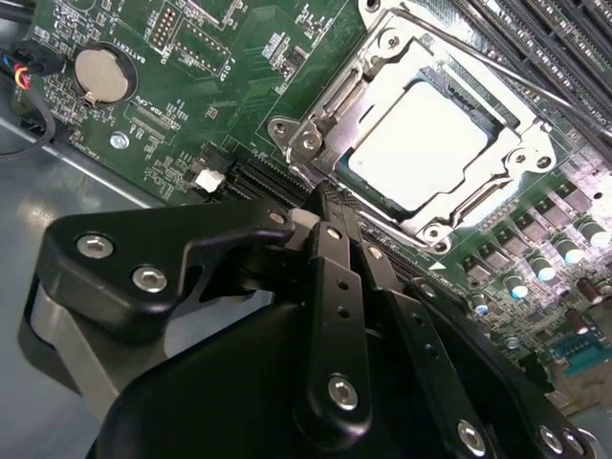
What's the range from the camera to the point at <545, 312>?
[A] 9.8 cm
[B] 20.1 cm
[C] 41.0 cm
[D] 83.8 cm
[B]
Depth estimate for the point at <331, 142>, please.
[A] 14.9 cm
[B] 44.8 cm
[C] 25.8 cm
[A]
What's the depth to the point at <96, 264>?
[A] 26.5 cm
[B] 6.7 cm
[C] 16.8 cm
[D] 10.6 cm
[B]
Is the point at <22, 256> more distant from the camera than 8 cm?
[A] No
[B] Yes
[B]
